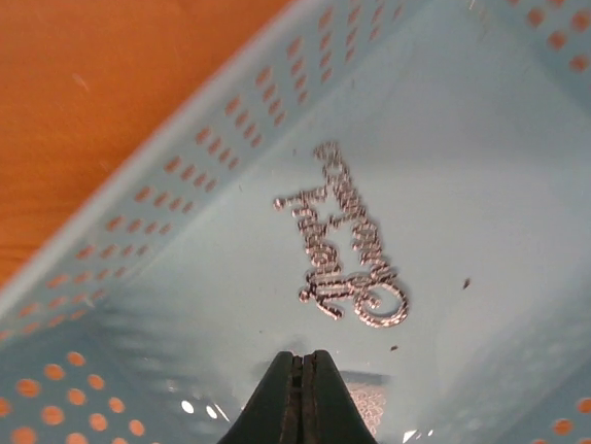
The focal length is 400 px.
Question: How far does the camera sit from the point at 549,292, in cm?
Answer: 20.4 centimetres.

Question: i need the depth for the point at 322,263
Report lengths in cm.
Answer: 20.9 centimetres.

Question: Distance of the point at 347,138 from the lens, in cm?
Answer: 21.0 centimetres.

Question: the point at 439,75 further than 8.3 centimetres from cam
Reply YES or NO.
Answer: YES.

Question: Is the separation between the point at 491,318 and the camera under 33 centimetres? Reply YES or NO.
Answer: YES.

